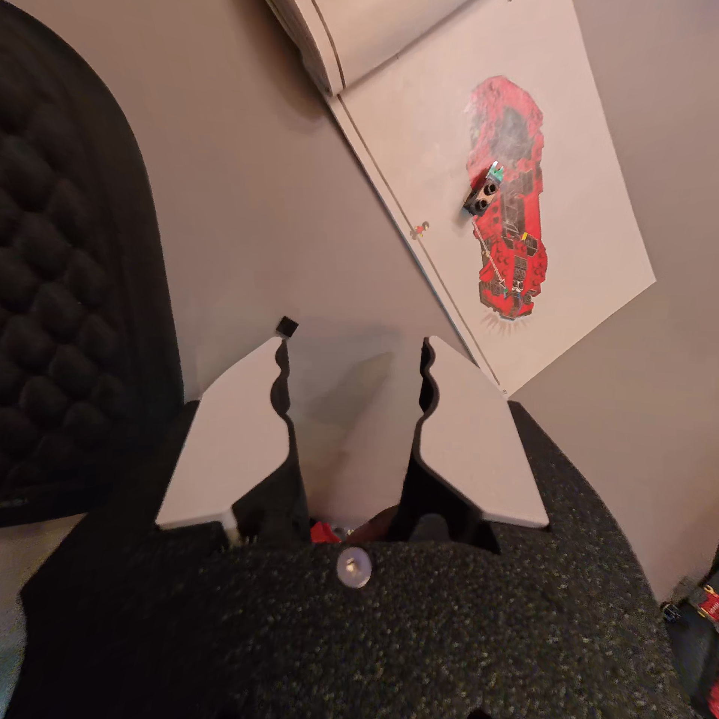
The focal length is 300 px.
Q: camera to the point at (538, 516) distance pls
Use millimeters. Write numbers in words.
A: Sixty-two millimetres.
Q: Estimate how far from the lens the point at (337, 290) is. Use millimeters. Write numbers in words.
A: One hundred forty-eight millimetres.
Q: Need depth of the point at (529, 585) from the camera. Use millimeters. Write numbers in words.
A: Forty-eight millimetres.
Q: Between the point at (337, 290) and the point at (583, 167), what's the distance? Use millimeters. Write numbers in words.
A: One hundred fifty millimetres.
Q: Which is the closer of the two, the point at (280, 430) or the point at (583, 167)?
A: The point at (280, 430).
